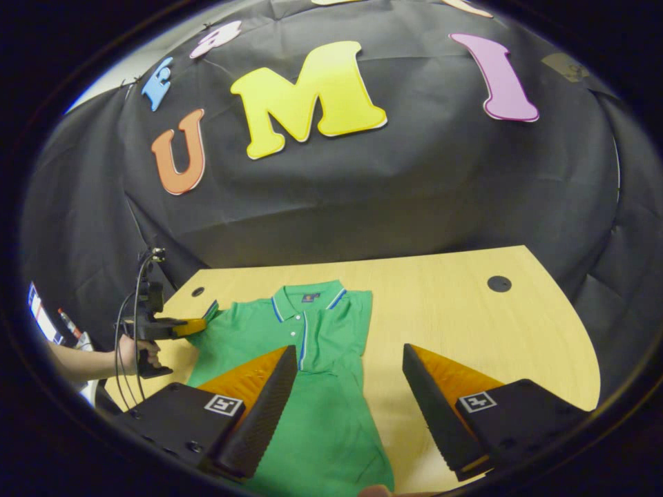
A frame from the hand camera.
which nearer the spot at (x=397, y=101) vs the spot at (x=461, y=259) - The spot at (x=397, y=101)
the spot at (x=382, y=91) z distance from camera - 33.5 cm
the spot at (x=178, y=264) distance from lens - 78.5 cm
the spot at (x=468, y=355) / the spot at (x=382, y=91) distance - 57.0 cm
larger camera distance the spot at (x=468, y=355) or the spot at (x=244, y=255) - The spot at (x=244, y=255)
